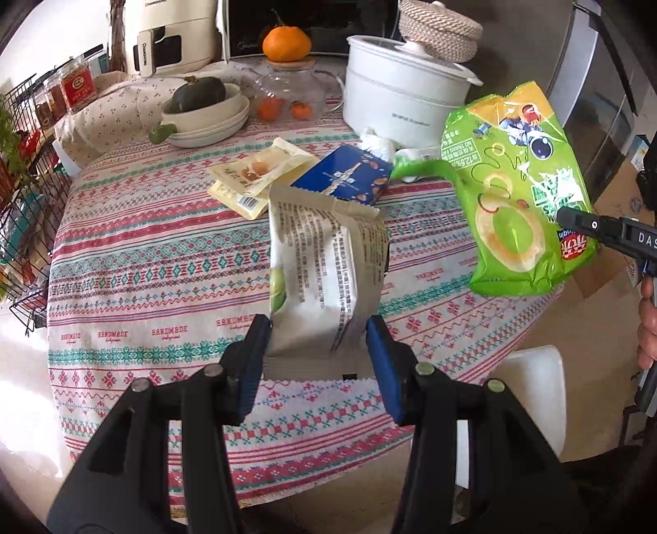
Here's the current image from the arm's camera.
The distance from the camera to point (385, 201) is 325 millimeters.
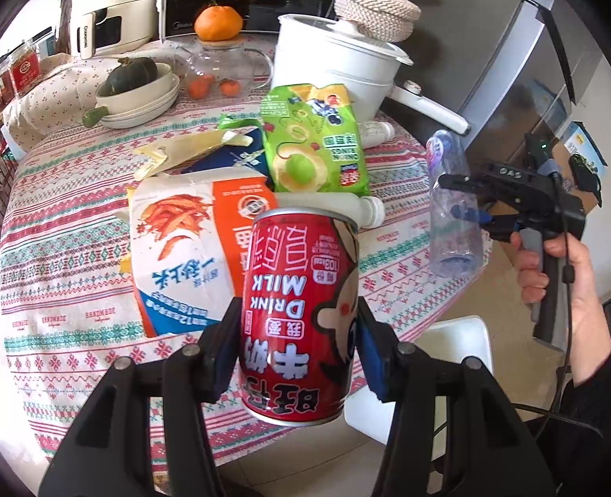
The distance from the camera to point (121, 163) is 256 millimeters.
